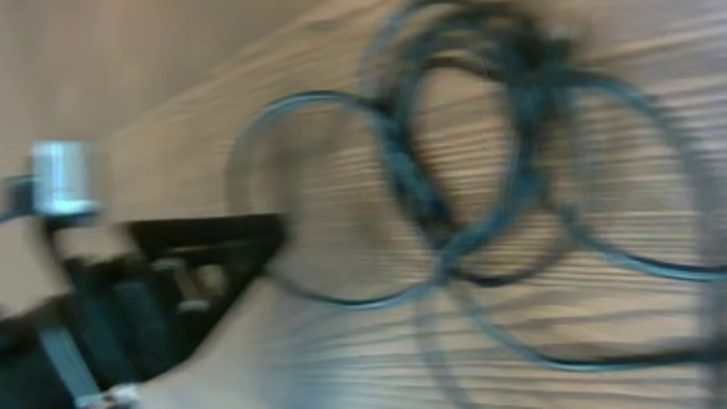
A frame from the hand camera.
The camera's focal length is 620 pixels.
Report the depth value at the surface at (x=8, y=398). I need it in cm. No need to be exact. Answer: 27 cm
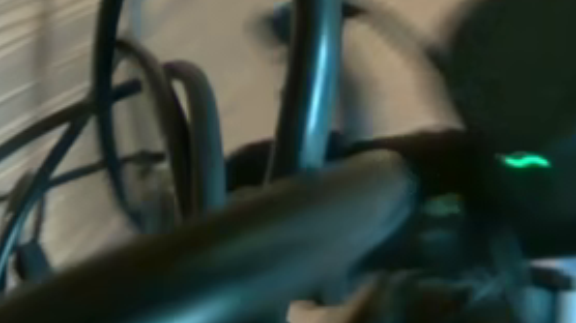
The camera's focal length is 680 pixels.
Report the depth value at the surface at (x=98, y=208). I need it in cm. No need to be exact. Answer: 41 cm
